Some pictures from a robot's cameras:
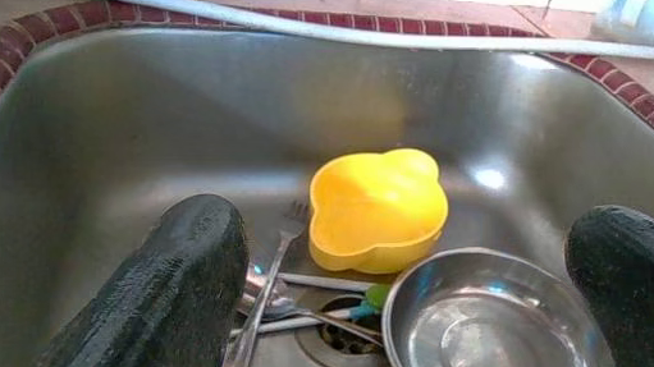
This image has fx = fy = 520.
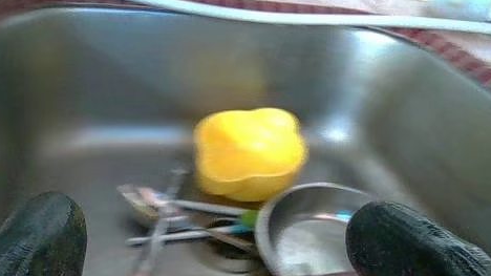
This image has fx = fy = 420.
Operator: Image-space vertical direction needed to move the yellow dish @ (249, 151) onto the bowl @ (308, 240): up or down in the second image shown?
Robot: Down.
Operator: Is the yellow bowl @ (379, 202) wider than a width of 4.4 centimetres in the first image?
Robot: Yes.
